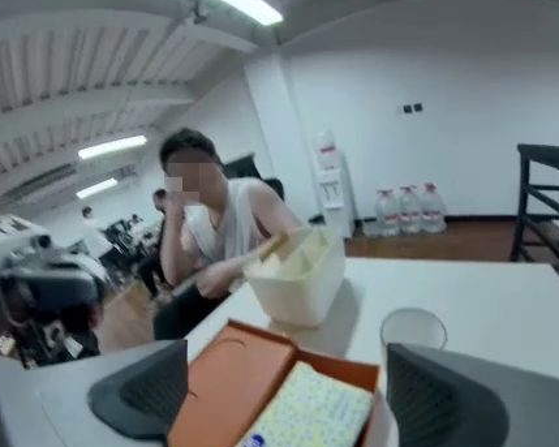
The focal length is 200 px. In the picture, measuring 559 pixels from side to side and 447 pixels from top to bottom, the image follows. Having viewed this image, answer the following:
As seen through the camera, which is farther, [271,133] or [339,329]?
[271,133]

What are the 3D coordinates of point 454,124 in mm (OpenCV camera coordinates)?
(1775, -1104, 1540)

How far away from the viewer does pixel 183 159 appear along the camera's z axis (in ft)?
1.814

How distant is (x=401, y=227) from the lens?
2011 millimetres

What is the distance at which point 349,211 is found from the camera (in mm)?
2316

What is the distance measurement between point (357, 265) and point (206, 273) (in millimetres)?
459

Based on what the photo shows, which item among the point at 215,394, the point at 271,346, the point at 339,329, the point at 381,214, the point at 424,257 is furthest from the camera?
the point at 381,214

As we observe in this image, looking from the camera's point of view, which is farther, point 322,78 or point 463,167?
point 322,78

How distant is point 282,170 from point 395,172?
4.703 feet

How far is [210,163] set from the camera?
61.1cm

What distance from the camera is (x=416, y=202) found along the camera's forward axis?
188.9 cm

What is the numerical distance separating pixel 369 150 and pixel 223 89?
2.257m

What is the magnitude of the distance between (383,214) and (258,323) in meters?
2.059

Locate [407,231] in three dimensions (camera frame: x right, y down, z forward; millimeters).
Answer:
(1441, 56, 1975)

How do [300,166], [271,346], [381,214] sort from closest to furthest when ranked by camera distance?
[271,346] < [381,214] < [300,166]

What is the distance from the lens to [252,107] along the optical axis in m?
2.572

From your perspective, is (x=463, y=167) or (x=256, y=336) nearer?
(x=256, y=336)

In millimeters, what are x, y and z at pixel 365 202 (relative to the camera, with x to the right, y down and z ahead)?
(1059, -277, 2318)

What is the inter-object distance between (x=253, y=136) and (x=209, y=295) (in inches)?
102.29

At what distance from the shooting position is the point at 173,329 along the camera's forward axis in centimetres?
58.4

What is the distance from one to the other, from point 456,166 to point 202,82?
3.688 m

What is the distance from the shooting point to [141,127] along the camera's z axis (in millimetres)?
3430

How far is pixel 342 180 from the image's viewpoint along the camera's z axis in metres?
2.149
